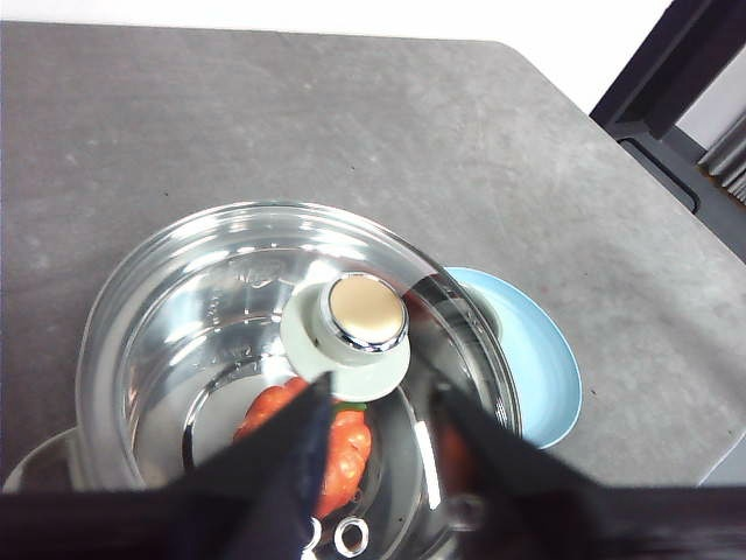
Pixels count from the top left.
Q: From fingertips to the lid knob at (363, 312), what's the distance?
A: 11.9 cm
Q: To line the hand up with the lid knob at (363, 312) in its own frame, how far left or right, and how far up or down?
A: 0.9 cm to the left; 3.0 cm down
